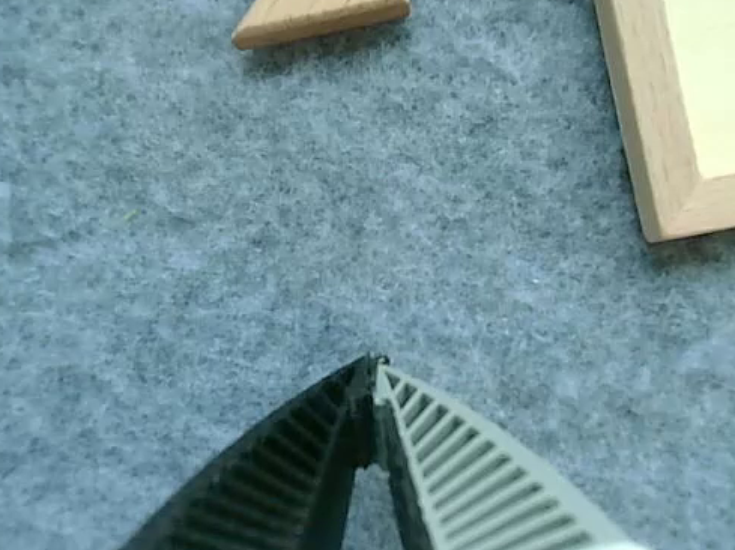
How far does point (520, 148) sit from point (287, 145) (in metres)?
0.046

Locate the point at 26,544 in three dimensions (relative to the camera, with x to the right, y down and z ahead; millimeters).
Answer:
(-66, 52, 136)

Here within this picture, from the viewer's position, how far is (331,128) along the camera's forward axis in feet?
0.442

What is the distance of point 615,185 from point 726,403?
0.156ft

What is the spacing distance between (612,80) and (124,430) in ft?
0.381

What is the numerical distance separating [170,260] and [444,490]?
0.073 metres

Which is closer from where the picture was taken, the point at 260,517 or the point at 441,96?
the point at 260,517

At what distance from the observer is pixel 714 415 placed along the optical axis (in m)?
0.128

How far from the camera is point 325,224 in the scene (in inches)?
5.28

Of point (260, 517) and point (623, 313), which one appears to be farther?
point (623, 313)

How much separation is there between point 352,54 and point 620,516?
10.4 centimetres

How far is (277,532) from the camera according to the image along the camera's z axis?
0.087 m

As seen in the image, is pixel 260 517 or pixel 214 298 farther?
pixel 214 298

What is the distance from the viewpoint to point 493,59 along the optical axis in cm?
13.3

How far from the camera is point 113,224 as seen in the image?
0.137 metres

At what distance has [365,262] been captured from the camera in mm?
133

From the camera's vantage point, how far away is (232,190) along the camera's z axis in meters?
0.136

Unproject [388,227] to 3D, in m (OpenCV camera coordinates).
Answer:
(0.004, -0.009, 0.133)

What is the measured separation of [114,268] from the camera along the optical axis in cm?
13.7

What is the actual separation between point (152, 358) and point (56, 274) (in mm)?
25

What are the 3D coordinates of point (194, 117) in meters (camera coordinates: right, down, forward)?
(-0.034, -0.031, 0.137)
